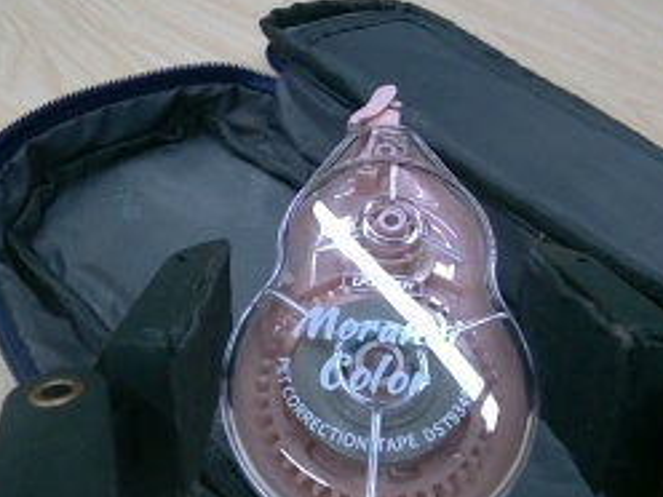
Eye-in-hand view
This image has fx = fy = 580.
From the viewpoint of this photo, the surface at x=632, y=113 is 10.3 inches away.
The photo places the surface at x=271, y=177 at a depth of 8.9 inches.
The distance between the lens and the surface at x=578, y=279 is 3.3 inches.
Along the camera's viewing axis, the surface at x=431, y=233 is 3.7 inches out.
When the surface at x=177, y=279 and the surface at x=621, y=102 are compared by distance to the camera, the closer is the surface at x=177, y=279.
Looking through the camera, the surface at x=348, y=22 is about 10.0 inches away.
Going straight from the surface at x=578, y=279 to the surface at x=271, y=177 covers 6.2 inches.
